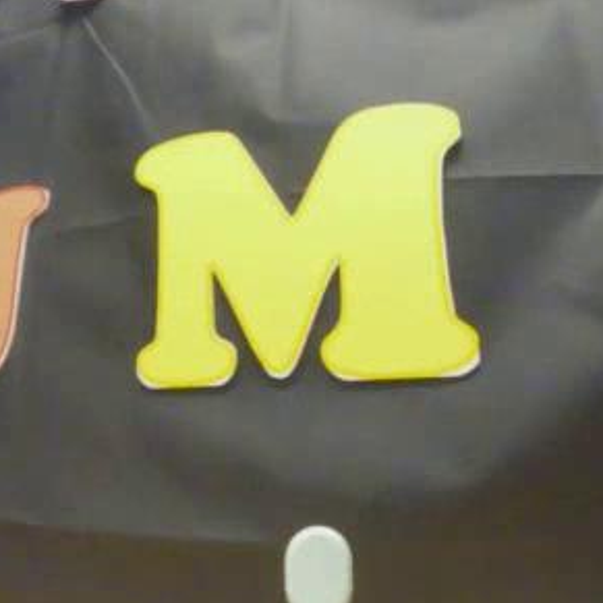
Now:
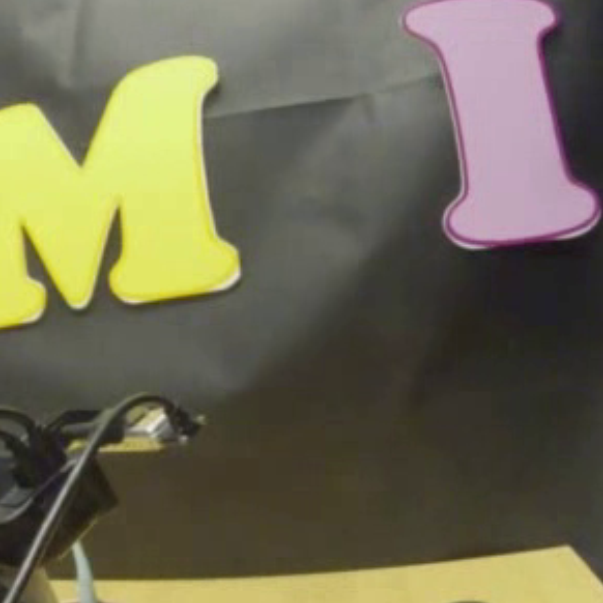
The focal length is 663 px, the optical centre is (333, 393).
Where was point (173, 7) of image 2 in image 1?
[394, 45]
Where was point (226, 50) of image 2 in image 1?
[463, 103]
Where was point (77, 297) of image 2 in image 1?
[278, 364]
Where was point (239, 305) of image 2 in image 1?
[471, 394]
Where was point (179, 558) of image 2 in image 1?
out of view
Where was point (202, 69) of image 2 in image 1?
[442, 121]
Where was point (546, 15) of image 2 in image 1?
out of view
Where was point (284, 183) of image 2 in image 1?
[532, 263]
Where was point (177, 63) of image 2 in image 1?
[412, 110]
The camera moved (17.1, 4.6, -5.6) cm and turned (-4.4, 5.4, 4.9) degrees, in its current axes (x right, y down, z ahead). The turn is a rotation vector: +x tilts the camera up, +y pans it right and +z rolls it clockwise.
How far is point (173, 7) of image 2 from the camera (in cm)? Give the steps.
Same point in image 1: (394, 45)
Lens distortion: too large to triangulate
Estimated depth ≈ 68.6 cm
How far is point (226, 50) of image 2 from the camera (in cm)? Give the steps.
Same point in image 1: (463, 103)
Lens distortion: too large to triangulate
Estimated depth ≈ 67.2 cm
